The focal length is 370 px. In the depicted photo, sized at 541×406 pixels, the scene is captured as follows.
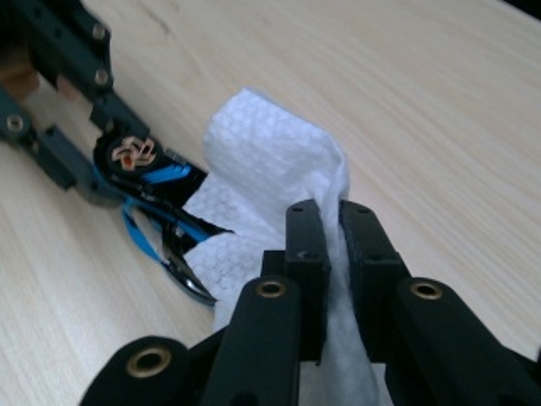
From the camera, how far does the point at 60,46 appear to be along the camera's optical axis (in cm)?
16.2

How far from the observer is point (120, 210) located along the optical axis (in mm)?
207

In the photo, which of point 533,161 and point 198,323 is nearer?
point 198,323

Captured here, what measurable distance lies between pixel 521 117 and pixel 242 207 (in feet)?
0.859

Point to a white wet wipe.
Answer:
(271, 159)

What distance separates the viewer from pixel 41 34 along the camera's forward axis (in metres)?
0.162

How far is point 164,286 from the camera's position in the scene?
0.184 meters

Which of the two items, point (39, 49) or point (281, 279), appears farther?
point (39, 49)

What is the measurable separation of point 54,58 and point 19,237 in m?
0.093

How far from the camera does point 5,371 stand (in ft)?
0.524

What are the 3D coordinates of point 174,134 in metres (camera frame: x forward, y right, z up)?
(0.244, -0.062, 0.045)

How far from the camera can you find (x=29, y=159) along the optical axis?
22.5cm

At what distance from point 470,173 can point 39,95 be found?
0.296 metres

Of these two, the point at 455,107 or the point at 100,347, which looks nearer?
the point at 100,347

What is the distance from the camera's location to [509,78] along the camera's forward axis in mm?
307

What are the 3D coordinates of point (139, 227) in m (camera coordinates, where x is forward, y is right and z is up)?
(0.190, -0.066, -0.012)

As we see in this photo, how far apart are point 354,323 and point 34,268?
0.172 metres

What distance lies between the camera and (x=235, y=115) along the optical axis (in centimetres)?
12.3
